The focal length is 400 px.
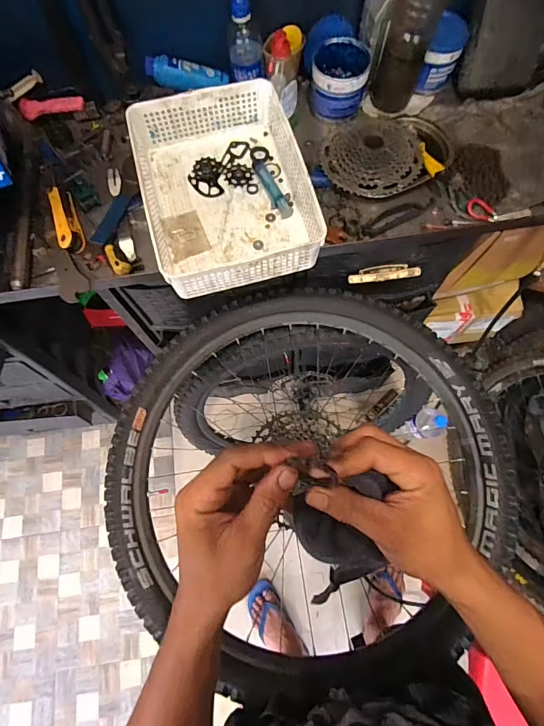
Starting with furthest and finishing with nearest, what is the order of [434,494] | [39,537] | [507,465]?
[39,537]
[507,465]
[434,494]

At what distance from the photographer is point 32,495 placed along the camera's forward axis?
1368mm

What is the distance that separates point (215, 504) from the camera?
0.918 feet

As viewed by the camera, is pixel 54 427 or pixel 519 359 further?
pixel 54 427

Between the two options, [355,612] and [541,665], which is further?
[355,612]

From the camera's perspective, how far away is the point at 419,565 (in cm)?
28.8

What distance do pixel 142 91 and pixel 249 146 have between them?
24.3 centimetres

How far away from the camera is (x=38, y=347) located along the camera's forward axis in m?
0.951

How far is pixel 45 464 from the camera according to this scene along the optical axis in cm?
141.0

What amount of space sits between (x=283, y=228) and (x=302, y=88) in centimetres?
34.6

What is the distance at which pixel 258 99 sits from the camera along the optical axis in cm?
67.6

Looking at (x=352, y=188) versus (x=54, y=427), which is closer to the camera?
(x=352, y=188)

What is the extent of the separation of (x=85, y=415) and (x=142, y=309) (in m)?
0.672

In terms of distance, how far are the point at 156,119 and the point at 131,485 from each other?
62.6 cm

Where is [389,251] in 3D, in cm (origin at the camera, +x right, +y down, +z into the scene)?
(21.4, -20.1, 71.7)

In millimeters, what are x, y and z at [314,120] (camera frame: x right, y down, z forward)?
(83, -481, 785)

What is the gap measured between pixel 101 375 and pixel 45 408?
209 mm

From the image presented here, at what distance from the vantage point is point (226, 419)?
4.656 feet

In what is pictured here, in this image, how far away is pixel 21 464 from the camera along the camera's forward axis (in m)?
1.407

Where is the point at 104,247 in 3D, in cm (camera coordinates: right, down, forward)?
(-27.8, -19.1, 65.4)

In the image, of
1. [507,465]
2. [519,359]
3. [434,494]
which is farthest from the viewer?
[519,359]

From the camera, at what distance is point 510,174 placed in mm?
712

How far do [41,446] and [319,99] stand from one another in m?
1.393
